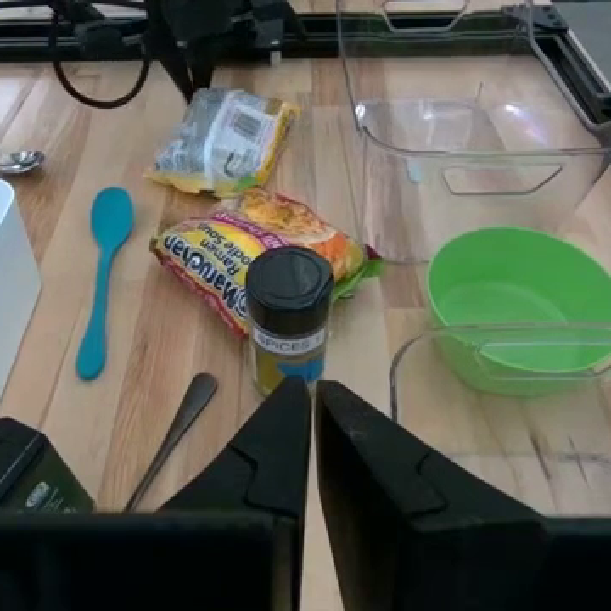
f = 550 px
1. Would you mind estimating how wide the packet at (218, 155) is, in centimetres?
9.2 centimetres or so.
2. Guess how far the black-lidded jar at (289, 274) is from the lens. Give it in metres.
Around 0.275 metres.
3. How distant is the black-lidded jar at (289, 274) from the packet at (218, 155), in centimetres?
Around 23.3 centimetres.
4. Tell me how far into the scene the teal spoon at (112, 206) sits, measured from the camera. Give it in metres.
0.456 metres.
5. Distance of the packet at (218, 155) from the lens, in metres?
It's about 0.472 metres away.
